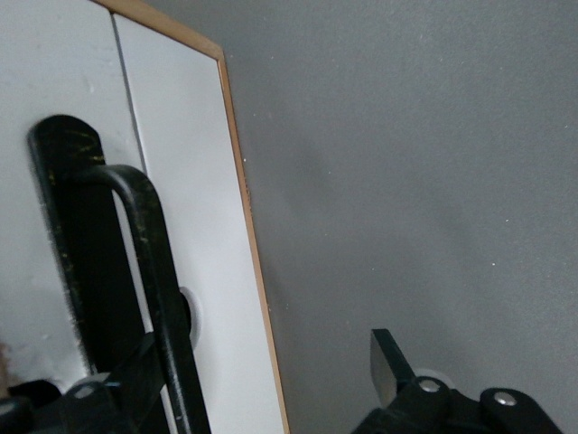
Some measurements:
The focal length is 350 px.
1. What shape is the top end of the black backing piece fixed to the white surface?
Its top end is rounded.
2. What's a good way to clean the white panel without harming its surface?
Wipe it gently with a soft, slightly damp cloth and avoid anything abrasive.
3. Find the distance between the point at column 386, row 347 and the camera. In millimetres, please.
132 millimetres.
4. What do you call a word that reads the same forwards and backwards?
A palindrome
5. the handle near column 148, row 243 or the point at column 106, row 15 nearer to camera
The handle near column 148, row 243.
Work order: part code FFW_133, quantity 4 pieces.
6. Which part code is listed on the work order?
The part code listed is FFW_133.
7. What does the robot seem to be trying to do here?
It seems to be reaching for or gripping the black handle, perhaps to open what it's attached to.
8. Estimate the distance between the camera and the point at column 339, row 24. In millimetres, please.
246 millimetres.
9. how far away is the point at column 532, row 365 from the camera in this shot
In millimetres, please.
253 millimetres.
